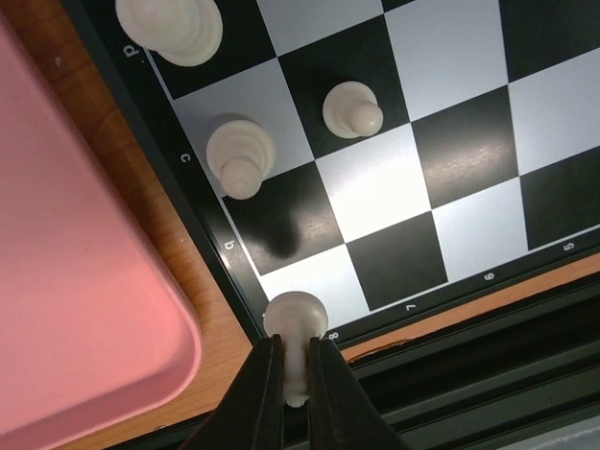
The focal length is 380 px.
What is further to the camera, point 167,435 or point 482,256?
point 167,435

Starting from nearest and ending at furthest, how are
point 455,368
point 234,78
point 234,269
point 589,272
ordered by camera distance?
point 234,78 → point 234,269 → point 589,272 → point 455,368

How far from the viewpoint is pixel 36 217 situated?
0.126 meters

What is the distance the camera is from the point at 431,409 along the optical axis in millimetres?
193

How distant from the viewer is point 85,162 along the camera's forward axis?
0.362 ft

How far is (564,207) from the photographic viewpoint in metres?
0.133

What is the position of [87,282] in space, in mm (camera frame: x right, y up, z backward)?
(-79, -22, -138)

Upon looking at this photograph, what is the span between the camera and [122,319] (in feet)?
0.480

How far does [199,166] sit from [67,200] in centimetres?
5.1

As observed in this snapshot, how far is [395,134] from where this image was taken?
0.380 ft

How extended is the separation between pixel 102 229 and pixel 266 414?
98mm

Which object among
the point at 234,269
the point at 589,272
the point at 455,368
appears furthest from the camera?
the point at 455,368

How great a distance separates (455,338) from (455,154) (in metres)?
0.120

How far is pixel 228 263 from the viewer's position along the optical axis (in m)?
0.127

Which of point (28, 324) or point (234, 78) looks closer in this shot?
point (234, 78)

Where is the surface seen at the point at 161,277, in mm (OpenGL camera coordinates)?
(-47, -18, -128)

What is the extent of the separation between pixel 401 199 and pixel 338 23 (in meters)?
0.057

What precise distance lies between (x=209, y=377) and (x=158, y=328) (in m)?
0.035

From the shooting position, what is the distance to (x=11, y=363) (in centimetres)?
14.8

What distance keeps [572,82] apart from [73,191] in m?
0.164

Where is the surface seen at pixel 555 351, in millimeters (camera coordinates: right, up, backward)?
(129, -64, -189)

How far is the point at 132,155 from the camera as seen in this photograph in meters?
0.125

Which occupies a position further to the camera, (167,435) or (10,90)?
(167,435)
